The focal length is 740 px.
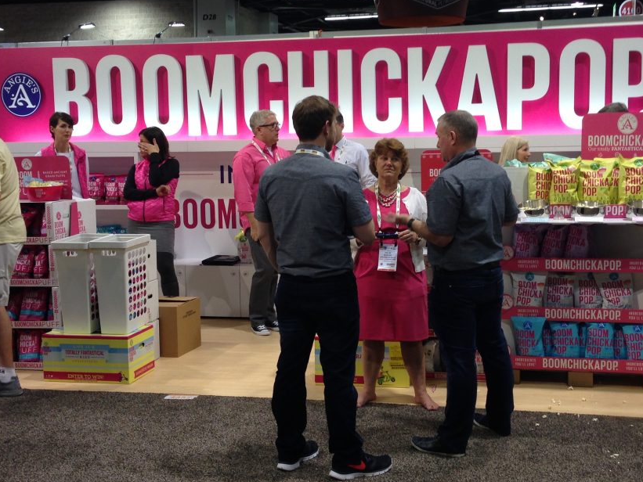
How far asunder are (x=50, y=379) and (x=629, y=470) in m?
3.39

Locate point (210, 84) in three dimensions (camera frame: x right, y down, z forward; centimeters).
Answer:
(-97, -137, 653)

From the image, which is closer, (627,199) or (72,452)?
(72,452)

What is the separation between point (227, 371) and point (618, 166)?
2.71 metres

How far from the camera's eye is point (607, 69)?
583 cm

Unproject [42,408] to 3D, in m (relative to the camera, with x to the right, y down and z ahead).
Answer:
(-1.54, 0.92, 4.17)

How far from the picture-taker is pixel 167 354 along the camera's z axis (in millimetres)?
5220

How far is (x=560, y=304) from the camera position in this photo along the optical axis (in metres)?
4.31

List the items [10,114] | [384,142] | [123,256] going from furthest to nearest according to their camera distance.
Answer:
1. [10,114]
2. [123,256]
3. [384,142]

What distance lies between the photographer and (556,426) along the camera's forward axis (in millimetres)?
3689

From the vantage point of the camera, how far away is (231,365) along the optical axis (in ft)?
16.3

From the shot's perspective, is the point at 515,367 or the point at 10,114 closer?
the point at 515,367

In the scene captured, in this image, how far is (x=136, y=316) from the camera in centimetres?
476

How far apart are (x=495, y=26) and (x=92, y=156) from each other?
12.0 feet

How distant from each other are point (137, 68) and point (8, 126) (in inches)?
55.7

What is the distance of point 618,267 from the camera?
4208 mm

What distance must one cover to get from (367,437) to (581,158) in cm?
209

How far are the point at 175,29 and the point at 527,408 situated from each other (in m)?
15.9

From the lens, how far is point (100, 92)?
22.0ft

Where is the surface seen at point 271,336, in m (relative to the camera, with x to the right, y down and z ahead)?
(-0.38, 0.73, 5.72)

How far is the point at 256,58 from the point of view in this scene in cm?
640

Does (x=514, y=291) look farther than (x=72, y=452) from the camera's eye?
Yes

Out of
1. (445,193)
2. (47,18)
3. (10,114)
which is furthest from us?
(47,18)
